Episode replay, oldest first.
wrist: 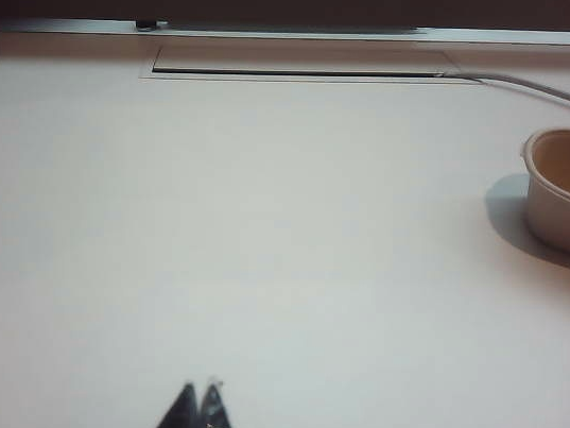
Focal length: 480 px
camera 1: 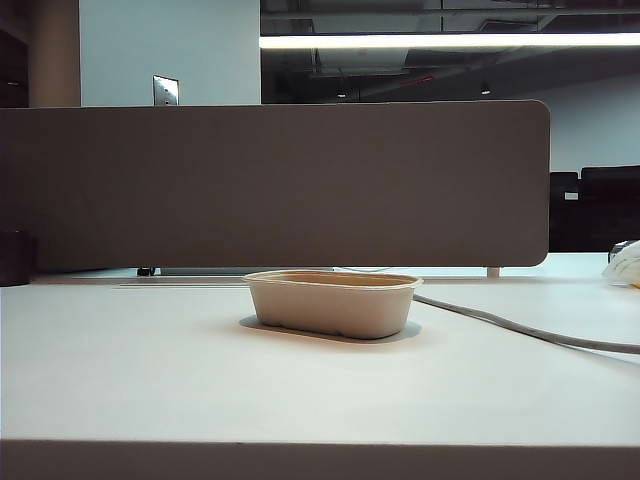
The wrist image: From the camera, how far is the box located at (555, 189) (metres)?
0.289 m from the camera.
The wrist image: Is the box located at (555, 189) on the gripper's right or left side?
Going by the photo, right.
